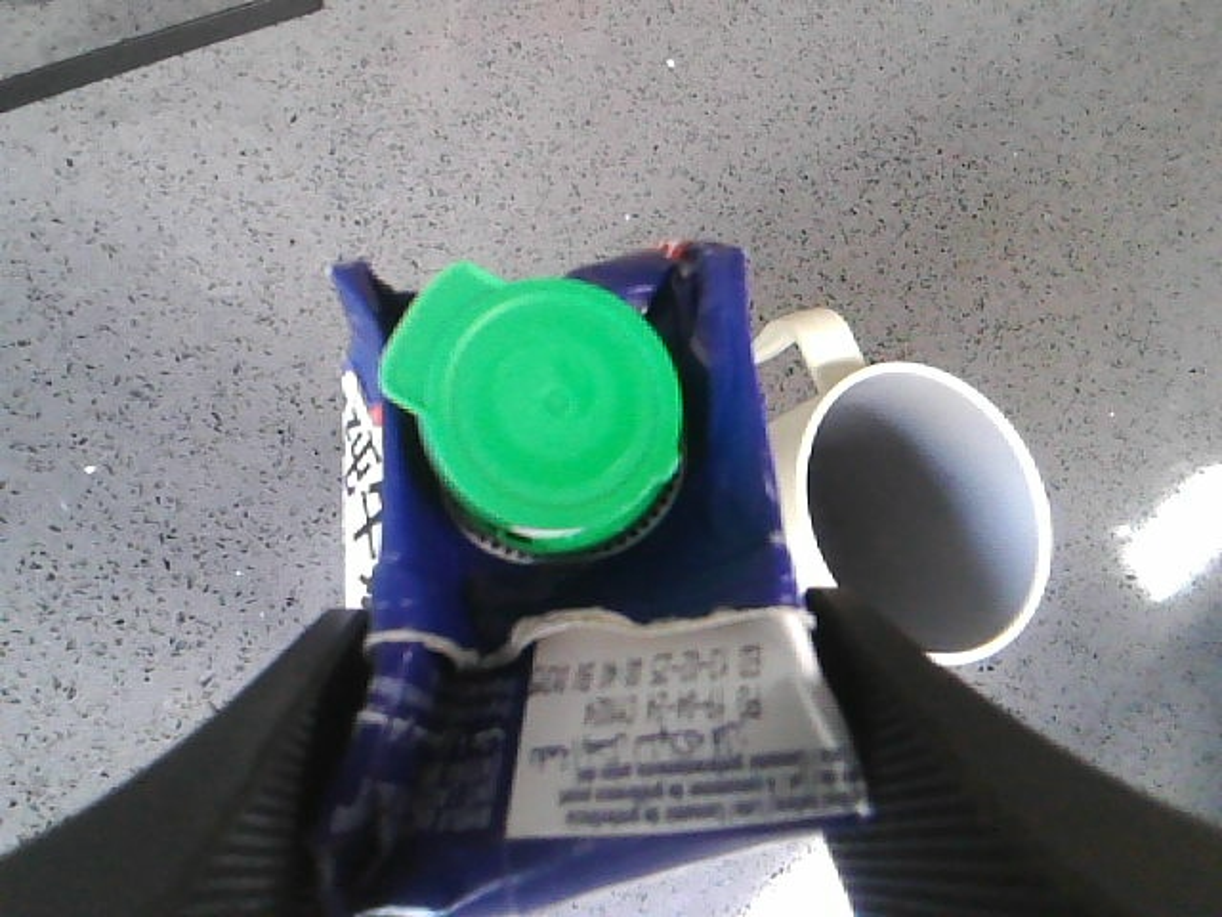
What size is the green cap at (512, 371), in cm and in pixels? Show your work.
Real span: about 3.5 cm
Endpoints: (427, 286), (649, 508)
Apparent span = sqrt((649 - 427)^2 + (508 - 286)^2) = 314 px
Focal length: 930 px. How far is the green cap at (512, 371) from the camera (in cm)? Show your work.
Depth = focal length * real span / apparent span = 930 * 3.5 / 314 = 10.4 cm
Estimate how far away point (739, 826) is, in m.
0.084
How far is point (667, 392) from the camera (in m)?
0.103
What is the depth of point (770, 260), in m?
0.381
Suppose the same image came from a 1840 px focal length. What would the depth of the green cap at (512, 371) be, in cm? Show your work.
Depth = focal length * real span / apparent span = 1840 * 3.5 / 314 = 20.5 cm
